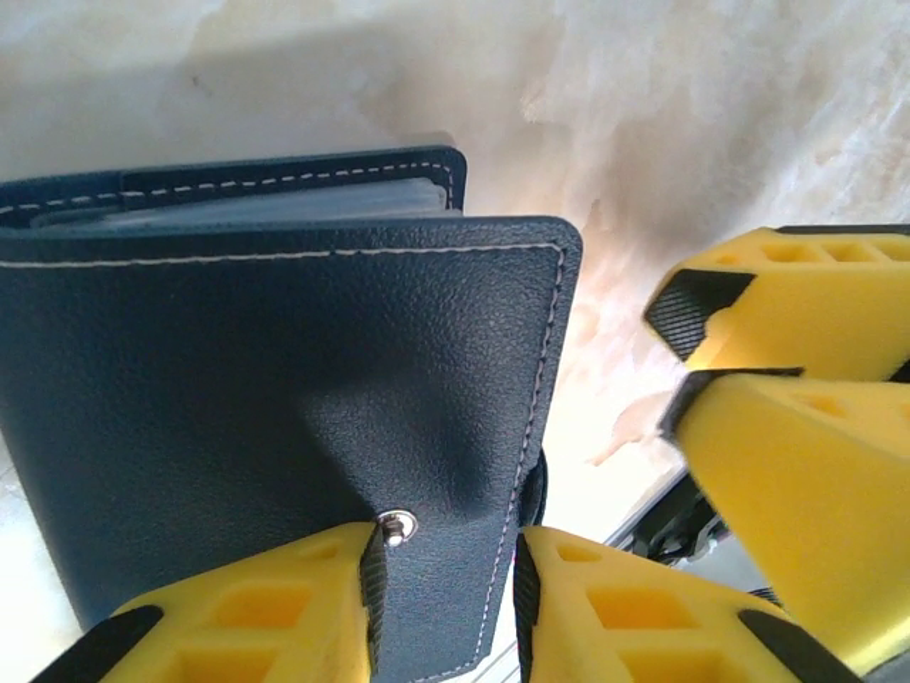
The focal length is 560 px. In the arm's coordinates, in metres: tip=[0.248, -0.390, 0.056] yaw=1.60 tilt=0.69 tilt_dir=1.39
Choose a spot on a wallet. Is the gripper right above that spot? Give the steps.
Wallet: pixel (260, 355)
Spot straight below the gripper: (437, 536)
Offset right in the picture ≈ -0.020 m
Offset up in the picture ≈ 0.041 m
Picture right, in the arm's axes = (cos(yaw), sin(yaw)) = (cos(1.60), sin(1.60)) = (-0.029, 1.000)
Picture up, in the arm's axes = (-sin(yaw), cos(yaw)) = (-1.000, -0.029)
Move = offset right · picture right + offset up · picture up = -0.020 · (-0.029, 1.000) + 0.041 · (-1.000, -0.029) = (-0.040, -0.021) m
New position = tip + move = (0.248, -0.390) + (-0.040, -0.021) = (0.208, -0.411) m
Length of the move = √((-0.040)² + (-0.021)²) = 0.045 m
Lined up (within 0.02 m)? 0.045 ≥ 0.02, so no
